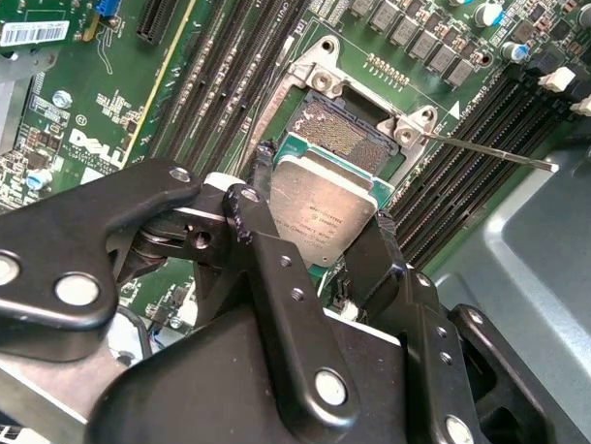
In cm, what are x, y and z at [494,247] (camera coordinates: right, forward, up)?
(10.1, 19.4, -1.3)

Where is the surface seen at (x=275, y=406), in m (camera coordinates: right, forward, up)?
(-0.003, 0.063, -0.030)

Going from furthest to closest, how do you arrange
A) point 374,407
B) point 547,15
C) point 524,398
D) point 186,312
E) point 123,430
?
point 186,312 > point 547,15 > point 524,398 > point 374,407 > point 123,430

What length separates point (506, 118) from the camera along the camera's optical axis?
0.583 feet

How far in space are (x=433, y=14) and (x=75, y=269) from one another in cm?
16.3

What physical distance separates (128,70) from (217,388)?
0.157 meters

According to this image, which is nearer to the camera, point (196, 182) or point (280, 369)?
point (280, 369)

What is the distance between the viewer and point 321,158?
0.143m

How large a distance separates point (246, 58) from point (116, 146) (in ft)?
0.257

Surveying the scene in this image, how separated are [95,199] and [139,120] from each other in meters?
0.112

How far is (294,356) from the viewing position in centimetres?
6.5

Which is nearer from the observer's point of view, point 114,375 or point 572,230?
point 114,375

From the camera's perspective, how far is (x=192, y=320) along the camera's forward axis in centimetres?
23.8

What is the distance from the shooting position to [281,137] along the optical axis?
0.182m

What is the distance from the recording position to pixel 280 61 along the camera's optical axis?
0.166m

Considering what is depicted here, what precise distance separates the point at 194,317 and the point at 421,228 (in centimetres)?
14.5

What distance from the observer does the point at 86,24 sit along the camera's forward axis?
0.485 ft

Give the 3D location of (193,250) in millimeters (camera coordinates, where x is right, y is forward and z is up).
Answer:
(-29, 107, -8)

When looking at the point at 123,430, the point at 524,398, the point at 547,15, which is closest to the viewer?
the point at 123,430

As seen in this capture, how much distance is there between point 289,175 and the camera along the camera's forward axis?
143 millimetres

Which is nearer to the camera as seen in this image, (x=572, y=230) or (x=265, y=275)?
(x=265, y=275)

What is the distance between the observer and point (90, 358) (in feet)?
0.207

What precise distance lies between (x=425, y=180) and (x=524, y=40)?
2.81 inches
